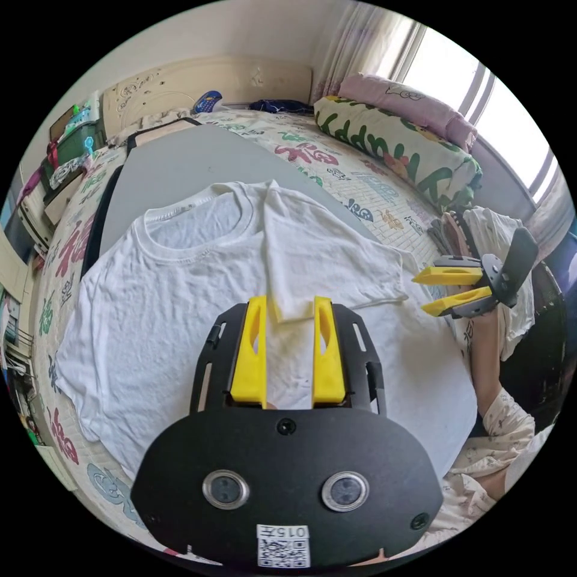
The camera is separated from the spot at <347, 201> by 32.6 cm.
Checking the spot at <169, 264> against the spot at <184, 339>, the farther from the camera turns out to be the spot at <169, 264>.
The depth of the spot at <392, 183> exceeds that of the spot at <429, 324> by 25.5 cm.
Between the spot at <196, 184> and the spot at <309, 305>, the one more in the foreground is the spot at <309, 305>.
